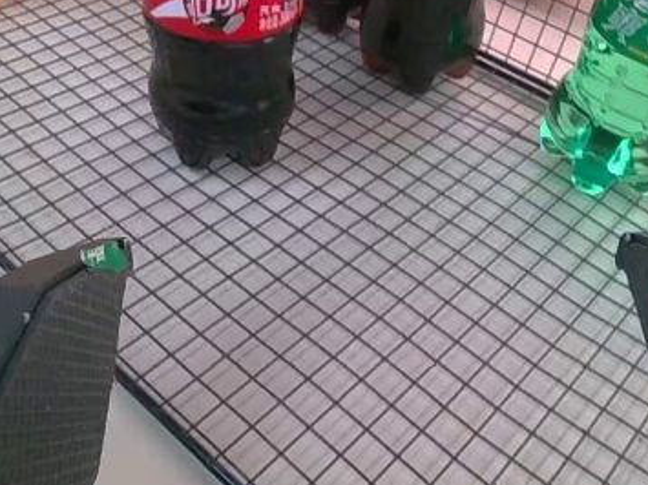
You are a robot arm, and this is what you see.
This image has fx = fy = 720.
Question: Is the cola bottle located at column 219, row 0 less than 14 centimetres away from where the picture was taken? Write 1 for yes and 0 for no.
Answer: 0

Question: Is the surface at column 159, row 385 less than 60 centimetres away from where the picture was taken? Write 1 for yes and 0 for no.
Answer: 1

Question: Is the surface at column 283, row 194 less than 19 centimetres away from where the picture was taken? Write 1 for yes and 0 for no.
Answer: 0

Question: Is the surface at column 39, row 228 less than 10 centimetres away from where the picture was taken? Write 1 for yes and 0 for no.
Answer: 0

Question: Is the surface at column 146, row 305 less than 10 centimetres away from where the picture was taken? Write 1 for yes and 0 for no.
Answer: 0

